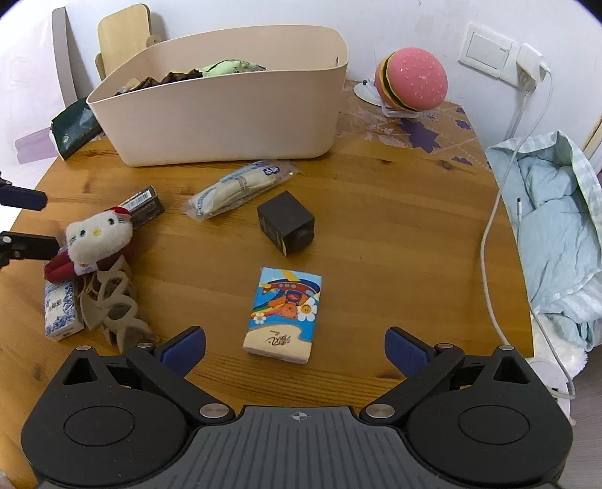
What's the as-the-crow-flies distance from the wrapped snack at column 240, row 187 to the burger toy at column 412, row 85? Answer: 235 mm
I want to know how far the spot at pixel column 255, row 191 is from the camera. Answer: 263 mm
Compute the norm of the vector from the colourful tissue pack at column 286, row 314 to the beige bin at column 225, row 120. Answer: 185 mm
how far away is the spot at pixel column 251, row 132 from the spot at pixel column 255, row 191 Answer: 59 mm
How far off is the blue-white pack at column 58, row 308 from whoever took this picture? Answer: 190 mm
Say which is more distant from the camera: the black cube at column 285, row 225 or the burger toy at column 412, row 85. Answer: The burger toy
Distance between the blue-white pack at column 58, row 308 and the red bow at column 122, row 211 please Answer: 113 mm
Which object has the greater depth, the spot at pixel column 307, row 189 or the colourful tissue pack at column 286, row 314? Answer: The spot at pixel column 307, row 189
